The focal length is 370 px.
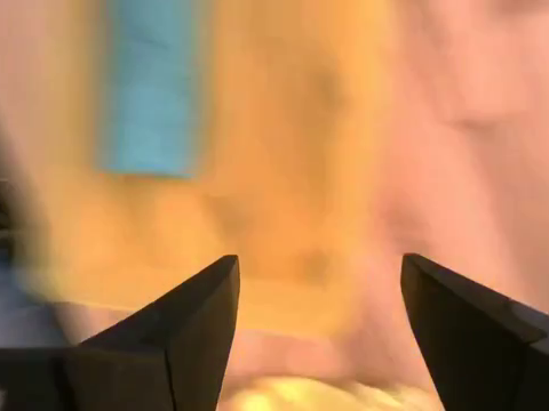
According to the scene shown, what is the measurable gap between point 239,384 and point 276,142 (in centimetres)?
18.5

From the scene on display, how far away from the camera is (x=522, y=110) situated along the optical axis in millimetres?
240

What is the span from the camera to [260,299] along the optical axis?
275mm

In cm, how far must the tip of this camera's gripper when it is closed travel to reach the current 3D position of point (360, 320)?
17.6

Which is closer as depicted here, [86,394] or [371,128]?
[86,394]

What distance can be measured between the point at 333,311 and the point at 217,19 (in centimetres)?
22.5

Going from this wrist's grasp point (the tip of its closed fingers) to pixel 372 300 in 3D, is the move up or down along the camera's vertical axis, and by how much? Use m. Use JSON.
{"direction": "down", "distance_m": 0.050}

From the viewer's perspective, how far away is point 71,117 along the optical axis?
11.26 inches

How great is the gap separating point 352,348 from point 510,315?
0.22 meters

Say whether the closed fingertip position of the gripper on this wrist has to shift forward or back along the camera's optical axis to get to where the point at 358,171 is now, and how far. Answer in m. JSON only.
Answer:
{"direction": "forward", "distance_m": 0.150}

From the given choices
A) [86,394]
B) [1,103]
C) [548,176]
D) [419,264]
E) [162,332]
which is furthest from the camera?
[1,103]

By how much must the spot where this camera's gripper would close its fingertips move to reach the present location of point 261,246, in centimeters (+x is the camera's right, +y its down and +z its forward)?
(-2.3, 1.1, 16.4)

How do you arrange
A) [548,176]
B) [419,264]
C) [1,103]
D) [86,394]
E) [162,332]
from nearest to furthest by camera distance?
[86,394] < [162,332] < [419,264] < [548,176] < [1,103]

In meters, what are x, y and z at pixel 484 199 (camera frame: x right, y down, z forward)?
(0.143, -0.004, 0.248)

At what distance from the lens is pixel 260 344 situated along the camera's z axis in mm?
278

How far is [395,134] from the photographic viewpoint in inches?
9.97

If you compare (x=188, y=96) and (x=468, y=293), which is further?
(x=188, y=96)

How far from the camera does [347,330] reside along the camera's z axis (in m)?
0.27

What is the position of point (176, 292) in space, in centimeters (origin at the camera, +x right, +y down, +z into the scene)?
(-2.0, 1.8, 7.8)

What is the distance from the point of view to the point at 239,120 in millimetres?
268

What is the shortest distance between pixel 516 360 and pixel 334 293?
212 millimetres

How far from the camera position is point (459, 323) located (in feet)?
0.24

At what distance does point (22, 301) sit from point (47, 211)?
82 mm

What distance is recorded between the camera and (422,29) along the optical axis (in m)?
0.25

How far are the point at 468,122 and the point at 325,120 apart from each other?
0.10 meters

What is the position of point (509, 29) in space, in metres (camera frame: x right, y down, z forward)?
(0.155, -0.116, 0.238)

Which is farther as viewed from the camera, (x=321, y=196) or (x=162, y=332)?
(x=321, y=196)
